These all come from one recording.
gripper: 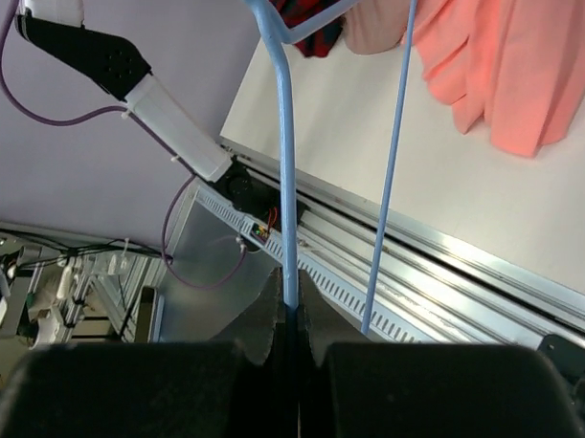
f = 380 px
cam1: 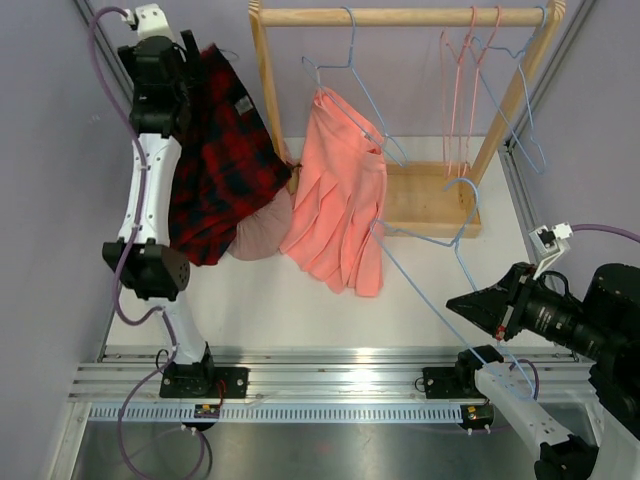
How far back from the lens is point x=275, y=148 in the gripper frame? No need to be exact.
Roughly 785 millimetres.

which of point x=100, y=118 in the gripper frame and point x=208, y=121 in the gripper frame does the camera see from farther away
Point x=208, y=121 in the gripper frame is further away.

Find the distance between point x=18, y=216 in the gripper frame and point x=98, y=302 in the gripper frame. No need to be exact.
Roughly 581 millimetres in a straight line.

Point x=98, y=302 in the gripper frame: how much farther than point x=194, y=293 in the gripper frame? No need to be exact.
It's 1144 millimetres farther away.

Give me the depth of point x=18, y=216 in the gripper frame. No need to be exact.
Close to 761 millimetres.

